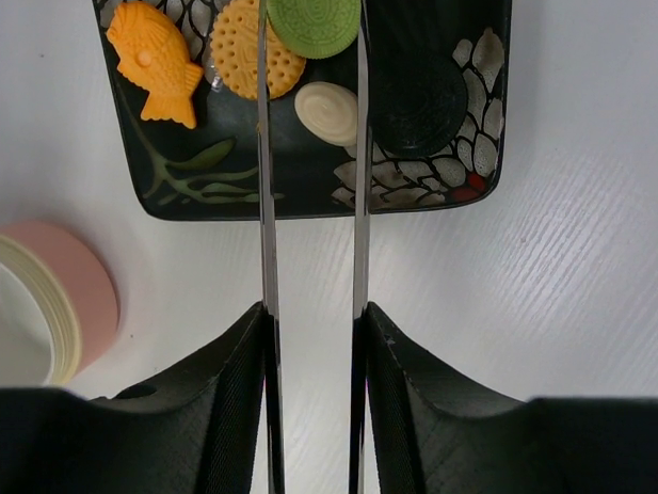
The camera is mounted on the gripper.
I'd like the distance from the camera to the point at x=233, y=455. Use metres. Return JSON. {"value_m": 0.08}
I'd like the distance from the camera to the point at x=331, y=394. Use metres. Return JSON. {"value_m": 0.27}
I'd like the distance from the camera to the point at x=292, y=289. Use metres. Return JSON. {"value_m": 0.25}
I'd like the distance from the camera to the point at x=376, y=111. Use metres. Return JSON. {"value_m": 0.19}
